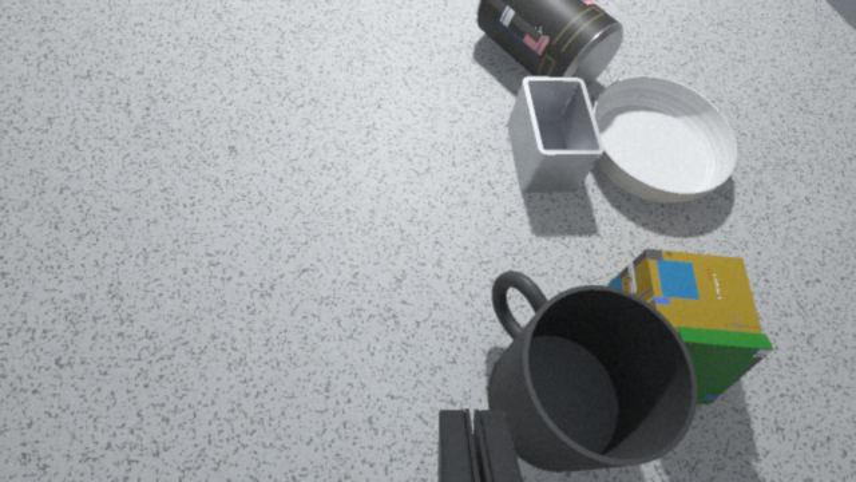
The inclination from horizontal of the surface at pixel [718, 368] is 74°.
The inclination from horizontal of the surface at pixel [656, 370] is 89°.
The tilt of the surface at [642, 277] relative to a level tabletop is 90°.
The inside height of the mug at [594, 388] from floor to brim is 8.2 cm.
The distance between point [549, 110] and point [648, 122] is 9.8 cm.
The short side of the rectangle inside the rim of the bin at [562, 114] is 4.3 cm.
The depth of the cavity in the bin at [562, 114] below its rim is 4.8 cm.
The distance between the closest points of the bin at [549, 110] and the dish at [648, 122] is 1.1 cm.
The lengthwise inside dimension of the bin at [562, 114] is 6.7 cm.
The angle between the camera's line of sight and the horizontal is 62°.
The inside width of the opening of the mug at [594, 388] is 8.4 cm.
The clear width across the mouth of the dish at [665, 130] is 11.8 cm.
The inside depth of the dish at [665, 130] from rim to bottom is 2.6 cm.
